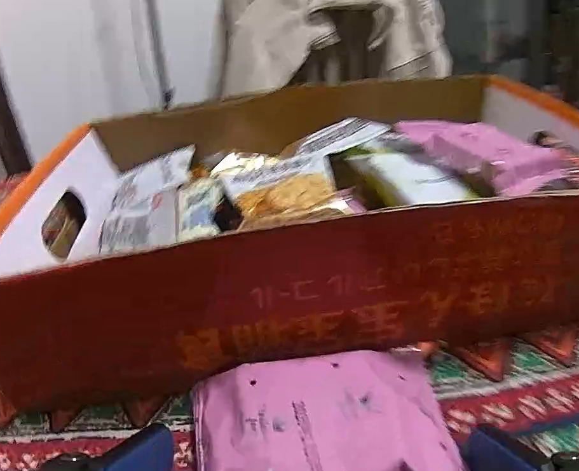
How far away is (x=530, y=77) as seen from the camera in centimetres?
179.4

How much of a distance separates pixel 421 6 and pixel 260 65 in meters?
0.40

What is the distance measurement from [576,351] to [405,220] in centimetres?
10.2

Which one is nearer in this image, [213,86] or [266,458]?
[266,458]

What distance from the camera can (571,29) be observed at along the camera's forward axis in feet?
9.49

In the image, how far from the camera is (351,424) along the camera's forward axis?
0.434 feet

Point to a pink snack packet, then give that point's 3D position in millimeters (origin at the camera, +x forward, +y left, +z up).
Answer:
(326,447), at (126, -10, -60)

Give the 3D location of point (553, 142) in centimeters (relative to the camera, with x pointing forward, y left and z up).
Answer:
(27.3, -16.9, 6.7)

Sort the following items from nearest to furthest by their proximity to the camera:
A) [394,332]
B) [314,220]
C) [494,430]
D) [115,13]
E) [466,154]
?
[494,430] < [314,220] < [394,332] < [466,154] < [115,13]

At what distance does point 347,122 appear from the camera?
29.7 cm

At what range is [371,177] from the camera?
0.26 meters

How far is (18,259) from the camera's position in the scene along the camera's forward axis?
0.640 feet

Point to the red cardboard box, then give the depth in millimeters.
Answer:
[389,301], 165 millimeters

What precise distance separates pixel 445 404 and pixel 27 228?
0.21 m

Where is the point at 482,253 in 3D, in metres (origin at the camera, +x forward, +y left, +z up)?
(0.159, -0.068, -0.005)

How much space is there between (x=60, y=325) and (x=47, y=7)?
139.7 centimetres

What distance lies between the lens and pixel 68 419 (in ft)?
0.56

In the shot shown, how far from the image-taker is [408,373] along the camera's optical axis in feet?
0.52

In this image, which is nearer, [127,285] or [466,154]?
[127,285]
